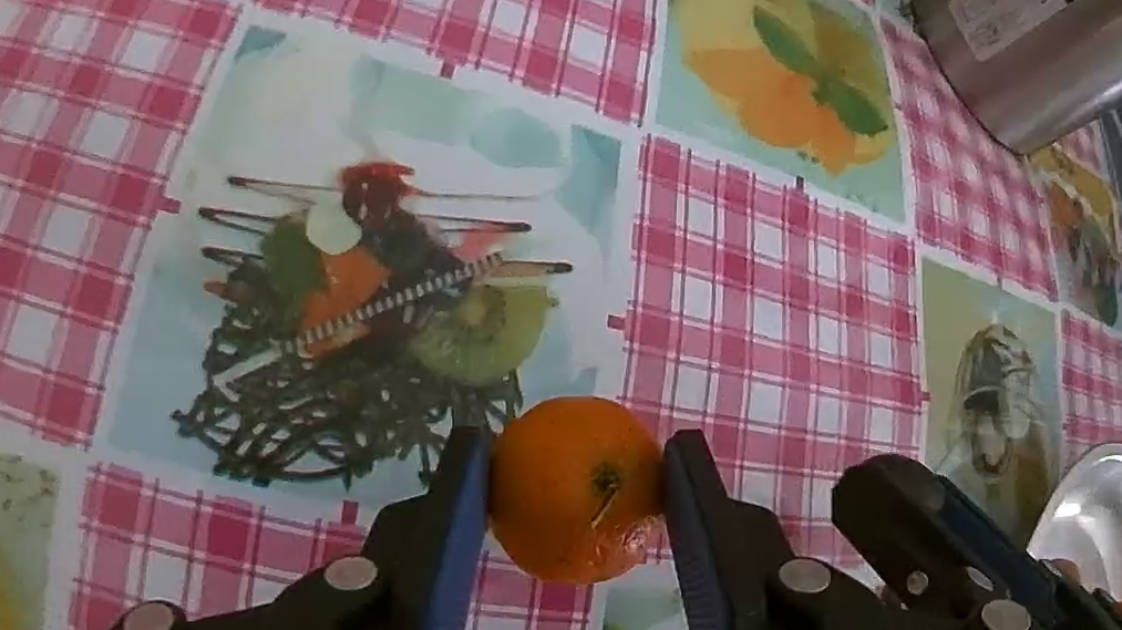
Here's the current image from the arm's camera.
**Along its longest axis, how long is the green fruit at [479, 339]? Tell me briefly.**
Roughly 3.3 cm at its longest.

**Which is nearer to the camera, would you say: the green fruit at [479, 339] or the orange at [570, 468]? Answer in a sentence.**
The orange is nearer.

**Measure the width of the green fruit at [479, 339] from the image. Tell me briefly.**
Looks like 2.2 cm.

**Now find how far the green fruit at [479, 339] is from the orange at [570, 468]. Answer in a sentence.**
They're about 5.9 cm apart.

